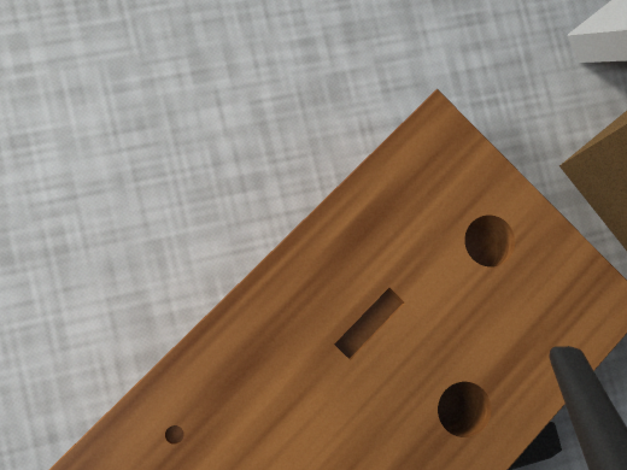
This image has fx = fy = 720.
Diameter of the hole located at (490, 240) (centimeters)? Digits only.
1.9

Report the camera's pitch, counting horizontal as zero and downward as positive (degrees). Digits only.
80

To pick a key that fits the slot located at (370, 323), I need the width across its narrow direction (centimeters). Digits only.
0.8

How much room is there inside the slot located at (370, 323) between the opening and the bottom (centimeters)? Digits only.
0.7

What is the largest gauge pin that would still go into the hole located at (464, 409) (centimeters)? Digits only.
2.0

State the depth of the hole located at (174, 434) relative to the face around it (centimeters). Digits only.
0.4

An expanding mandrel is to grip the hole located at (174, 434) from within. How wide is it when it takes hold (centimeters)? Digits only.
0.6

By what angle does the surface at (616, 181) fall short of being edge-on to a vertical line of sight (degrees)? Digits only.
0

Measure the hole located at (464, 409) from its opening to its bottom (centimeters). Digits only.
3.6

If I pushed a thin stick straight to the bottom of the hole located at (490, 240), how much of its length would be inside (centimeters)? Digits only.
2.1

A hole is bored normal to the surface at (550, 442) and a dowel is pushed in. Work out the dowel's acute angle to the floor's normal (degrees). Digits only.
5

